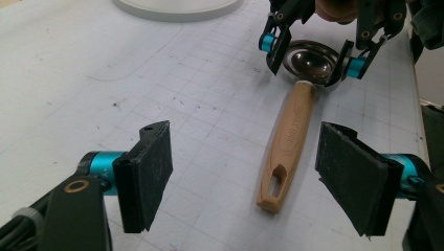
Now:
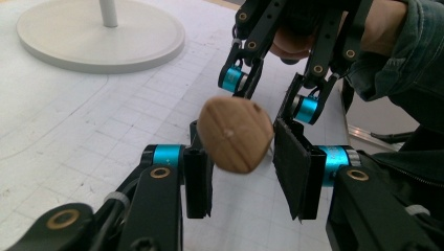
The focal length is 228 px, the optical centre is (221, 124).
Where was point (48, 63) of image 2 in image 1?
[135, 14]
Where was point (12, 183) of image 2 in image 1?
[126, 94]
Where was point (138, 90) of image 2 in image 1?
[208, 34]
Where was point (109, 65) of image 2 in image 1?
[183, 13]
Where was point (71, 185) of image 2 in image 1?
[167, 98]
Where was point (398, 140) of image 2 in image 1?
out of view
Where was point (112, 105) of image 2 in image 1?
[189, 45]
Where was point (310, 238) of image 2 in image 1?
hidden
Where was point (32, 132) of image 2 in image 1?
[133, 63]
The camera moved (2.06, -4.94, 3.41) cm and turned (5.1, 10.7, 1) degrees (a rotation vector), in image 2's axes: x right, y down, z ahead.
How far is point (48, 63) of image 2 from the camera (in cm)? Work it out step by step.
Same point in image 1: (135, 14)
Lens distortion: small
Corrected for the turn = (135, 14) rotated by (-5.1, -10.7, -1) degrees = (85, 31)
Parallax in x = 85 - 48 = 37 px
Pixels from centre = 85 - 221 = -136 px
Depth = (focal length * move right - pixels from centre * move ahead) / parallax = (228 * 2.06 - (-136) * 3.41) / 37 = (469.68 - (-463.76)) / 37 = 933.44 / 37 = 25.2 cm
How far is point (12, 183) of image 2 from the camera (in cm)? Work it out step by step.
Same point in image 1: (126, 94)
Lens distortion: small
Corrected for the turn = (126, 94) rotated by (-5.1, -10.7, -1) degrees = (72, 115)
Parallax in y = 115 - 183 = -68 px
Pixels from centre = 115 - 124 = -9 px
Depth = (focal length * move down - pixels from centre * move ahead) / parallax = (228 * (-4.94) - (-9) * 3.41) / (-68) = (-1126.32 - (-30.69)) / (-68) = -1095.63 / (-68) = 16.1 cm
